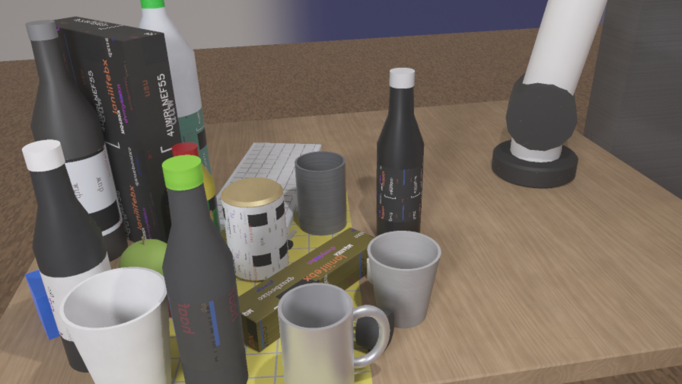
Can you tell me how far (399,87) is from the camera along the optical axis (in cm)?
67.3

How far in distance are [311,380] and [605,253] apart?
44.9 centimetres

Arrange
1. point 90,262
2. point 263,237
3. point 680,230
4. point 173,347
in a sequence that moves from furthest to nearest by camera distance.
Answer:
point 680,230 → point 263,237 → point 173,347 → point 90,262

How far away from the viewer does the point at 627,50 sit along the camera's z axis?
1.692m

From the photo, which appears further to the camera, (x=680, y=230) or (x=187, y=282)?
(x=680, y=230)

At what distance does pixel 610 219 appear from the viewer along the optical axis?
80.9 cm

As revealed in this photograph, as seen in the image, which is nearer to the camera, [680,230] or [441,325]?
[441,325]

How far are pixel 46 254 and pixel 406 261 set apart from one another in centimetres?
36.4

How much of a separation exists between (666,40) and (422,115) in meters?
0.948

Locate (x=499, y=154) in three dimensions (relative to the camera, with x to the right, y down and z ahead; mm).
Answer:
(263, -62, 939)

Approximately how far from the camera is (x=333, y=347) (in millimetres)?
477

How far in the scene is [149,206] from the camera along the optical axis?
71.6 cm

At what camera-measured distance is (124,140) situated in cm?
69.4

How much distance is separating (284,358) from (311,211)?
0.984ft

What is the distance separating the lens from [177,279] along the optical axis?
1.531 feet

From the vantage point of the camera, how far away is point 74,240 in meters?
0.509

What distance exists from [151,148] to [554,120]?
0.579 metres

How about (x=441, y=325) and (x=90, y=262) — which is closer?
(x=90, y=262)

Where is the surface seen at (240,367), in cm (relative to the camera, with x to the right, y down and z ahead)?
(-9.4, 16.4, 53.0)

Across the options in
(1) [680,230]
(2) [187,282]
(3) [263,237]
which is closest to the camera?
(2) [187,282]

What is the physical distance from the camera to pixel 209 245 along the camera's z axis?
468 millimetres

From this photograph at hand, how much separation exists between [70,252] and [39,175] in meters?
0.073

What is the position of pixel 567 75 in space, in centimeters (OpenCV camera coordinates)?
(33.6, -17.2, 84.1)
